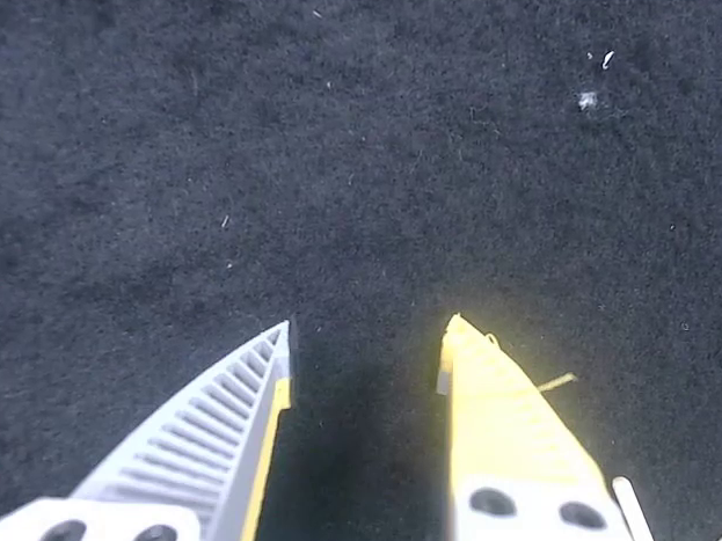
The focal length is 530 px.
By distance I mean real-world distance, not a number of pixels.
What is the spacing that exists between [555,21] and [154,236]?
143 mm

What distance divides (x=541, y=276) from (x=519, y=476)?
96 mm

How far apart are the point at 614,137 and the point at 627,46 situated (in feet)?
0.107

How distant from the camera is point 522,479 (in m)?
0.083

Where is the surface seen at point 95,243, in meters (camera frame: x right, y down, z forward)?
(-0.064, -0.006, 0.127)

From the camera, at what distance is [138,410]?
13.0 cm

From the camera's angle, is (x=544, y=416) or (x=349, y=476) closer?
(x=544, y=416)

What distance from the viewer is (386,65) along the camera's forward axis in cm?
15.3

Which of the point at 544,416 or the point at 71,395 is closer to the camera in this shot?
the point at 544,416

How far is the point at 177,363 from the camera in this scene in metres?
0.133

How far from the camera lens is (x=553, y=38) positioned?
0.173 m

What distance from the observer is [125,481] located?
3.20 inches

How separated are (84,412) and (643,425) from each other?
0.560 feet

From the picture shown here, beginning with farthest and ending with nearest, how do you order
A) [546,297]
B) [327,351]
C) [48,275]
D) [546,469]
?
1. [546,297]
2. [327,351]
3. [48,275]
4. [546,469]

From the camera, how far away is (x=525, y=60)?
0.555 ft

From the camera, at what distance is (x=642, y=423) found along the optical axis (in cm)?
18.0

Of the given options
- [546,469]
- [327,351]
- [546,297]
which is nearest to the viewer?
[546,469]

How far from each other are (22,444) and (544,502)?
0.114 m

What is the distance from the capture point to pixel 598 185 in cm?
17.7

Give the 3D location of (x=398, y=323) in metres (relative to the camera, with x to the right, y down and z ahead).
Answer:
(0.011, 0.015, 0.152)

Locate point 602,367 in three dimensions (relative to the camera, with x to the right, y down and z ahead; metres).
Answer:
(0.079, 0.032, 0.176)

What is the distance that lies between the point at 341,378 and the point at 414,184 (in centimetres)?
6.0

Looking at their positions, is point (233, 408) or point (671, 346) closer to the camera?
point (233, 408)
